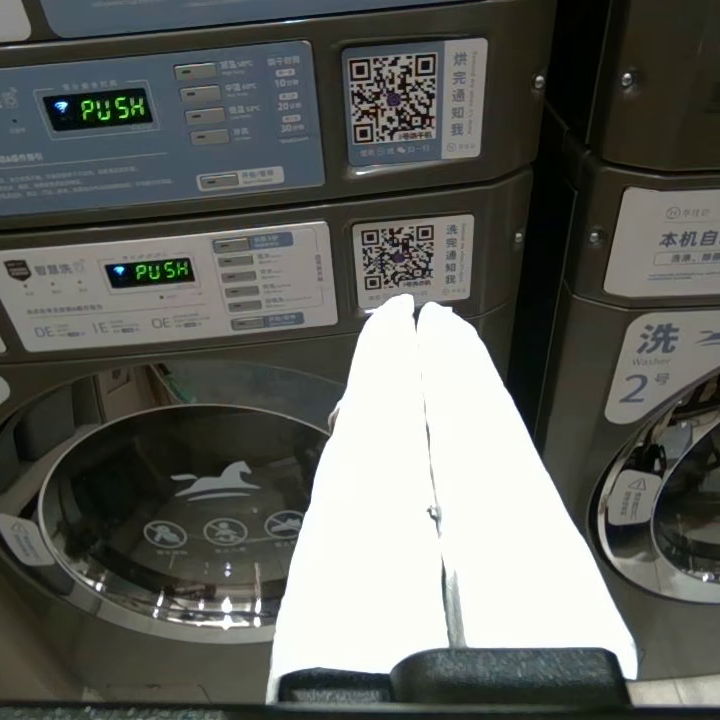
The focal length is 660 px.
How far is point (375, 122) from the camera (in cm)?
48.0
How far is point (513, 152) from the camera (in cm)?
51.5
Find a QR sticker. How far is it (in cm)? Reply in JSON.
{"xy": [392, 88], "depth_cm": 46.5}
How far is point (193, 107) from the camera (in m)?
0.456
